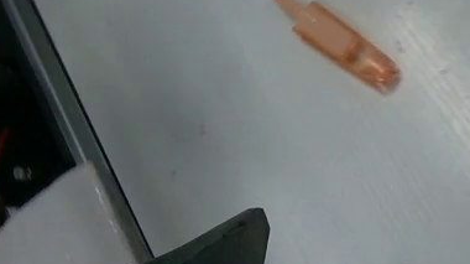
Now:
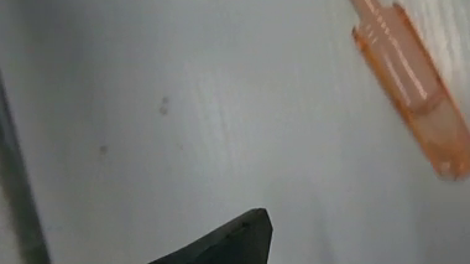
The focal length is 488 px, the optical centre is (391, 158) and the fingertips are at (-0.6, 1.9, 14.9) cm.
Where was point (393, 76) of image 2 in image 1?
[327, 43]
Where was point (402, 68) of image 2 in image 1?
[329, 35]
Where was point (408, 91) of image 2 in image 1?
[339, 47]
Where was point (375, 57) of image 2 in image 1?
[312, 37]
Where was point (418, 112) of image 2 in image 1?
[351, 58]
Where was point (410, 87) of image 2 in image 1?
[339, 45]
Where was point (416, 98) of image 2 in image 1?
[345, 49]
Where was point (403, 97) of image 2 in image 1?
[338, 52]
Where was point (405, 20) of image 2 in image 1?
[320, 9]
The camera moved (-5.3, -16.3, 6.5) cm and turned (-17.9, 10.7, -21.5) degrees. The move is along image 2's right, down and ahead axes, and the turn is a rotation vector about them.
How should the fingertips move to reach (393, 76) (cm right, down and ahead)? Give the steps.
Same point in image 1: (327, 43)
Lens distortion: small
With the camera's turn undone = (327, 43) rotated by (17.9, -10.7, 21.5) degrees = (304, -180)
Parallax in y = -180 - 76 = -256 px
Pixels from centre = -180 - 158 = -338 px
Depth = (focal length * move down - pixels from centre * move ahead) / parallax = (488 * (-16.3) - (-338) * 6.5) / (-256) = (-7954.4 - (-2197)) / (-256) = -5757.4 / (-256) = 22.5 cm
Right of the camera = (x - centre x) * depth / focal length = (393 - 391) * 22.5 / 488 = 0.1 cm
Down from the camera = (y - centre y) * depth / focal length = (76 - 158) * 22.5 / 488 = -3.8 cm
Offset = (right, down, depth) - fingertips = (0.1, -3.8, 22.5) - (-0.6, 1.9, 14.9) = (0.7, -5.7, 7.6) cm
Would closing now pinch that exact spot? no
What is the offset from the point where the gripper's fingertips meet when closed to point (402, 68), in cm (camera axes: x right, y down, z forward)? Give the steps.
Same point in image 1: (329, 35)
Lens distortion: small
With the camera's turn undone = (329, 35) rotated by (17.9, -10.7, 21.5) degrees = (310, -189)
Parallax in y = -189 - 68 = -257 px
Pixels from centre = -189 - 158 = -347 px
Depth = (focal length * move down - pixels from centre * move ahead) / parallax = (488 * (-16.3) - (-347) * 6.5) / (-257) = (-7954.4 - (-2255.5)) / (-257) = -5698.9 / (-257) = 22.2 cm
Right of the camera = (x - centre x) * depth / focal length = (402 - 391) * 22.2 / 488 = 0.5 cm
Down from the camera = (y - centre y) * depth / focal length = (68 - 158) * 22.2 / 488 = -4.1 cm
Offset = (right, down, depth) - fingertips = (0.5, -4.1, 22.2) - (-0.6, 1.9, 14.9) = (1.1, -6.0, 7.3) cm
Would closing now pinch that exact spot? no
